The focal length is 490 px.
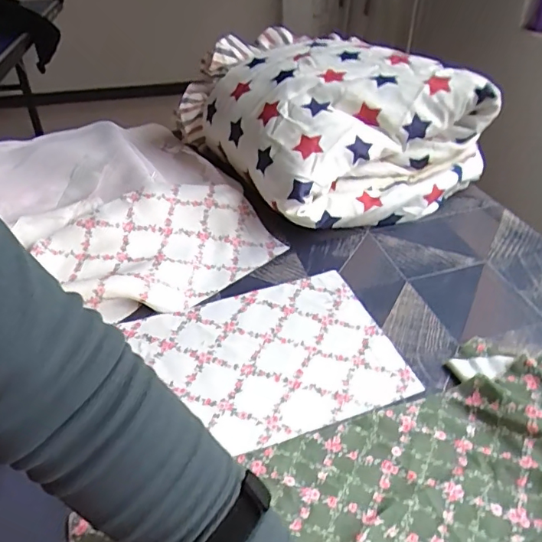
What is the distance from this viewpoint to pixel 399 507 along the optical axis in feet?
1.38

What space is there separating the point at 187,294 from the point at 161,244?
0.327 feet

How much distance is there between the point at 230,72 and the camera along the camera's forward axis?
855 mm

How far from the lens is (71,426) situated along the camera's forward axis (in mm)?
257

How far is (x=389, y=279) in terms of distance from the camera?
67.5cm

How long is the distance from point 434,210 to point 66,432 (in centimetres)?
68.3

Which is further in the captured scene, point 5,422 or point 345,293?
point 345,293

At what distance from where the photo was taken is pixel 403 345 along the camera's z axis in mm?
575

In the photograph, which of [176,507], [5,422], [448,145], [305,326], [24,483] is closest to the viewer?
[5,422]

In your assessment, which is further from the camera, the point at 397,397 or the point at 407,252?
the point at 407,252

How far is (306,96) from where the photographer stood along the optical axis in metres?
0.73

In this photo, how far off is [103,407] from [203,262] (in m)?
0.45

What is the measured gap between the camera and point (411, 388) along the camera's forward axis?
52.5 centimetres

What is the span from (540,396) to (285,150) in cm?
43.7

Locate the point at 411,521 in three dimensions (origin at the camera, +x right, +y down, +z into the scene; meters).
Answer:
(0.118, 0.210, 0.413)

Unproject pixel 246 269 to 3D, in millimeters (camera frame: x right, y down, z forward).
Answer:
(-34, -3, 698)

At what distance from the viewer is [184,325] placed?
610 millimetres

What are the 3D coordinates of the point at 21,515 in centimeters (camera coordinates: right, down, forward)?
(-21.8, 21.4, 43.2)

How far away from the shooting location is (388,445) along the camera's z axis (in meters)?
0.47

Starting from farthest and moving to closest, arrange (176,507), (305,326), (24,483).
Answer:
(305,326) > (24,483) > (176,507)

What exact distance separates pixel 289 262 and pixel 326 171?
13.7 cm

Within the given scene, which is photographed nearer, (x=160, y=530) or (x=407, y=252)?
(x=160, y=530)

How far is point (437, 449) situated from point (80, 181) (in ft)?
2.17
